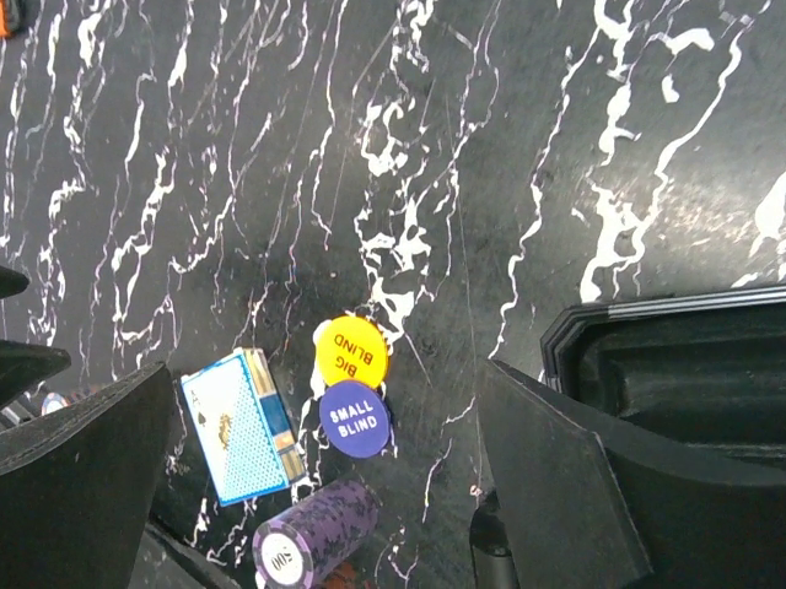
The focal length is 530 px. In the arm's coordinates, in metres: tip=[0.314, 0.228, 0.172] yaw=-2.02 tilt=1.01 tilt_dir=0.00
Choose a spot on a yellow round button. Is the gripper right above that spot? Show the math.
Yellow round button: pixel (351, 344)
Going straight down, the gripper lands at: (482, 330)
Gap right in the image ≈ -0.077 m
Gap up in the image ≈ -0.011 m
Image right, in the arm's axes = (cos(yaw), sin(yaw)) = (cos(-2.02), sin(-2.02)) = (-0.434, -0.901)
Image up, in the arm's axes = (-sin(yaw), cos(yaw)) = (0.901, -0.434)
Move = gap right × image right + gap up × image up = -0.077 × (-0.434, -0.901) + (-0.011) × (0.901, -0.434) = (0.024, 0.074) m
New position = tip + move = (0.314, 0.228) + (0.024, 0.074) = (0.338, 0.302) m
Length of the move = √(0.024² + 0.074²) = 0.078 m
Lined up (within 0.02 m)? 0.078 ≥ 0.02, so no
